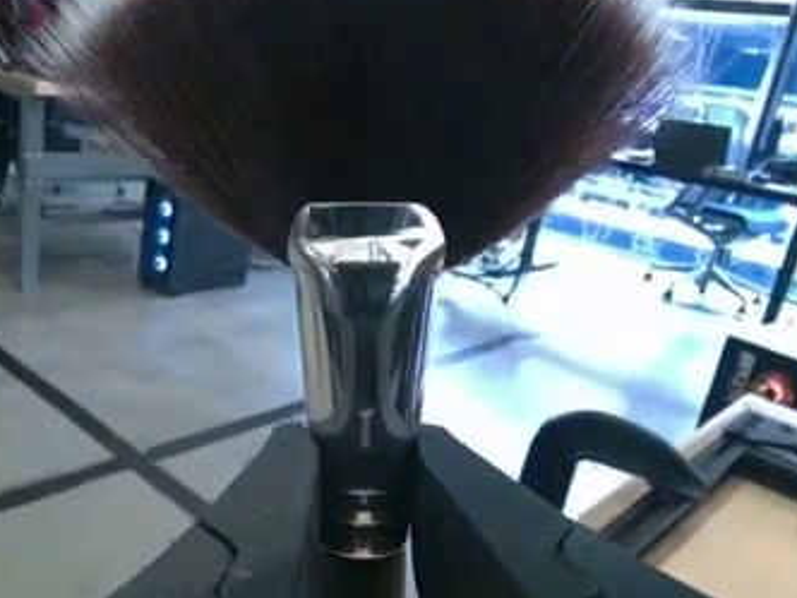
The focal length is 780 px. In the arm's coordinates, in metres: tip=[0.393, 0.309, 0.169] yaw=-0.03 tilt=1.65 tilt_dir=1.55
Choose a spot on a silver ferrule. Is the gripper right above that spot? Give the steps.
Silver ferrule: at (358, 519)
Where the gripper would land: (367, 464)
Offset right in the picture ≈ -0.002 m
Offset up in the picture ≈ -0.016 m
Picture right, in the arm's axes = (cos(yaw), sin(yaw)) = (cos(-0.03), sin(-0.03)) = (1.000, -0.030)
Picture up, in the arm's axes = (-sin(yaw), cos(yaw)) = (0.030, 1.000)
Move = offset right * picture right + offset up * picture up = -0.002 * (1.000, -0.030) + (-0.016) * (0.030, 1.000) = (-0.002, -0.016) m
New position = tip + move = (0.393, 0.309) + (-0.002, -0.016) = (0.391, 0.293) m
Length of the move = sqrt((-0.002)^2 + (-0.016)^2) = 0.016 m
Lined up (within 0.02 m)? 0.016 < 0.02, so yes
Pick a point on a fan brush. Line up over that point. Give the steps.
Fan brush: at (349, 85)
Where the gripper would land: (367, 464)
Offset right in the picture ≈ -0.008 m
Offset up in the picture ≈ 0.000 m
Picture right, in the arm's axes = (cos(yaw), sin(yaw)) = (cos(-0.03), sin(-0.03)) = (1.000, -0.030)
Picture up, in the arm's axes = (-sin(yaw), cos(yaw)) = (0.030, 1.000)
Move = offset right * picture right + offset up * picture up = -0.008 * (1.000, -0.030) + 0.000 * (0.030, 1.000) = (-0.008, 0.000) m
New position = tip + move = (0.393, 0.309) + (-0.008, 0.000) = (0.385, 0.309) m
Length of the move = sqrt((-0.008)^2 + 0.000^2) = 0.008 m
Lined up already (within 0.02 m)? 0.008 < 0.02, so yes
